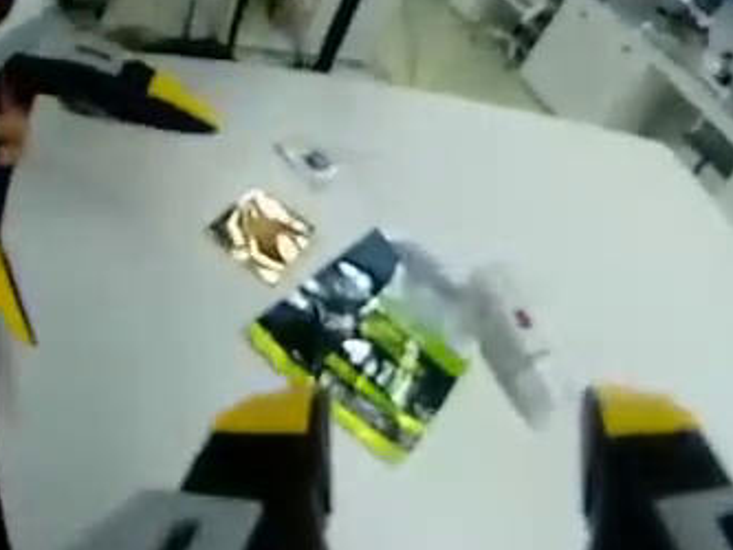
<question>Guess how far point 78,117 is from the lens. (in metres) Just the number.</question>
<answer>0.306</answer>
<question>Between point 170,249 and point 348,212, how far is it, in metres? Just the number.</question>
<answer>0.145</answer>
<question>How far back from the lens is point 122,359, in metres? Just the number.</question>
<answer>0.227</answer>
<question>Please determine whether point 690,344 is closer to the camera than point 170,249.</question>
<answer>No</answer>
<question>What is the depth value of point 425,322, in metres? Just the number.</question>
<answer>0.317</answer>
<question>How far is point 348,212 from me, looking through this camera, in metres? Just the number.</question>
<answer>0.363</answer>
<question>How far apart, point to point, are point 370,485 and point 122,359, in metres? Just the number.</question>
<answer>0.149</answer>
